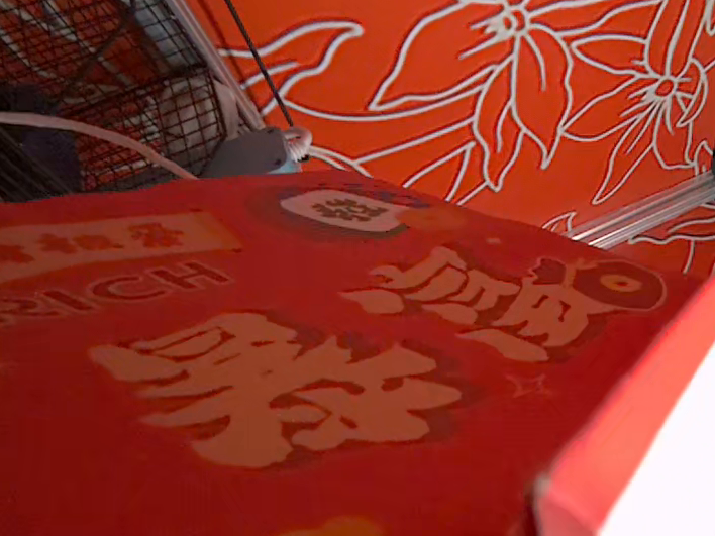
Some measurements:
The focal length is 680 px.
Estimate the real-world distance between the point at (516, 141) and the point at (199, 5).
About 362 mm
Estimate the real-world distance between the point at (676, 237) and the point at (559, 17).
About 436 mm
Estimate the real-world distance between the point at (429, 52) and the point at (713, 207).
About 554 mm
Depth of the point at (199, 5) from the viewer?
About 619 mm
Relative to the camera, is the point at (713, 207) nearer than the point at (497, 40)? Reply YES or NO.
NO
